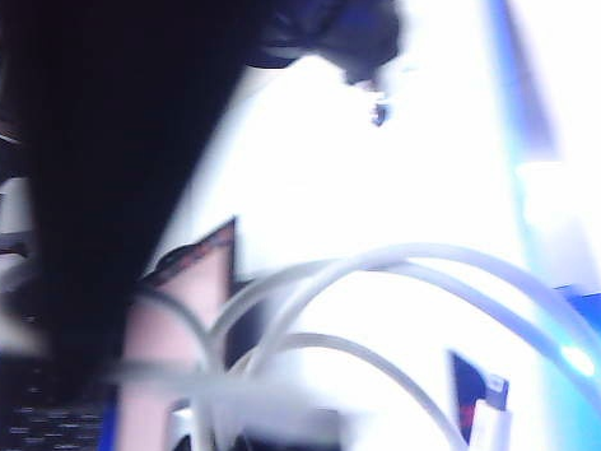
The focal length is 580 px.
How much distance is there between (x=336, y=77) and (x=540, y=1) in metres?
0.176

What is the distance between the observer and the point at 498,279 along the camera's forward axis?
0.316m

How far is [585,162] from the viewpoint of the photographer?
11.71 inches

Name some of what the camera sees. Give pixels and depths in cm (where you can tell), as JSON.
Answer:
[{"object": "cable", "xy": [394, 261]}, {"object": "plug", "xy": [489, 438], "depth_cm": 29.4}]

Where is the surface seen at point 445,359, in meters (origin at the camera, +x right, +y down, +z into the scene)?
(0.081, 0.075, 0.330)

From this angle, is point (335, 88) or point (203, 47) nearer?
point (203, 47)

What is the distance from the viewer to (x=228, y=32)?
7.9 cm

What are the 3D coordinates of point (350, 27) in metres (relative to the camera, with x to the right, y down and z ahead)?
(0.034, -0.135, 0.396)

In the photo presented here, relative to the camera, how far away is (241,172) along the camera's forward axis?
0.564m

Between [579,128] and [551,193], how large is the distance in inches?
1.40

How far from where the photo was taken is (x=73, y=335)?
8.3 cm

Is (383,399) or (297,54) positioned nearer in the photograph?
(383,399)

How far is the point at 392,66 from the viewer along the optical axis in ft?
1.412

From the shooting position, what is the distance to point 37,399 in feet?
1.944

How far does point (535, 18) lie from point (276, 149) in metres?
0.245

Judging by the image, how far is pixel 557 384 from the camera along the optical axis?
0.918 ft

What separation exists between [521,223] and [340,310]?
0.140 metres

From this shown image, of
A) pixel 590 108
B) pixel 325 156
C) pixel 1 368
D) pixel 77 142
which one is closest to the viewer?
pixel 77 142
